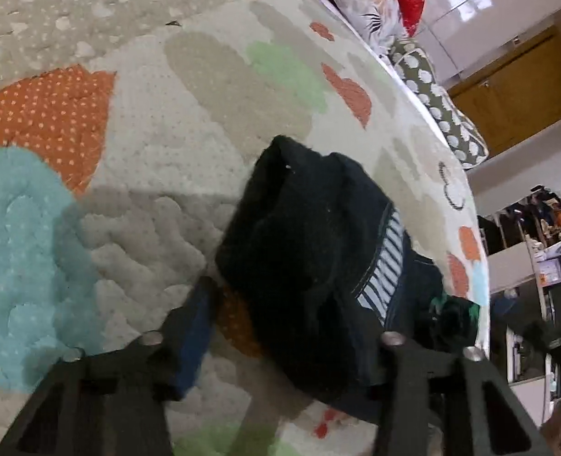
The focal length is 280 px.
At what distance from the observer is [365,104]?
0.328 m

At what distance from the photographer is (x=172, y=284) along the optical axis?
0.108m

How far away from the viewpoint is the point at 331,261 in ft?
0.358

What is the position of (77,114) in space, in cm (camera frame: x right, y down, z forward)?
(-9.2, -5.0, 9.5)

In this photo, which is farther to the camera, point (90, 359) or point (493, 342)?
point (493, 342)

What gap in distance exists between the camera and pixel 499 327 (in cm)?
129.0

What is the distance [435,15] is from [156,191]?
88.18 inches

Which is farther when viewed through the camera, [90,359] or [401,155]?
[401,155]

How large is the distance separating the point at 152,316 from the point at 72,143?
0.079 metres

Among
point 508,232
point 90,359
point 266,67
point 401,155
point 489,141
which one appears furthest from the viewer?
point 489,141

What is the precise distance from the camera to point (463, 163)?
0.688 metres

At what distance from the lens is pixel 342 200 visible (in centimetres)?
13.4

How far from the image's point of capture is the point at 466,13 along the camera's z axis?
4.000 ft

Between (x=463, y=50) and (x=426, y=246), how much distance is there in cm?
210.8

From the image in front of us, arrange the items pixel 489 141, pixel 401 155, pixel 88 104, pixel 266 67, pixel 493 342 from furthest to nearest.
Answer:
1. pixel 489 141
2. pixel 493 342
3. pixel 401 155
4. pixel 266 67
5. pixel 88 104

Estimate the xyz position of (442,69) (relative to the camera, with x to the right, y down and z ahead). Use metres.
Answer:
(1.253, -1.172, 1.632)

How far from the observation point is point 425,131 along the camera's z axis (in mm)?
520

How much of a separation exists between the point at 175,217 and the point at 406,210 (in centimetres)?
25.2

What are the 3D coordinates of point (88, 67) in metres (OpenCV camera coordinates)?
(-0.102, -0.083, 0.105)

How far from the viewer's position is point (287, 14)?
0.294 m

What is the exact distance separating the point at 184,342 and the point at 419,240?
281 millimetres

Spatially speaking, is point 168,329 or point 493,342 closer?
point 168,329

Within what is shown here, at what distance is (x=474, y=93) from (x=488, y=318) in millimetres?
2716
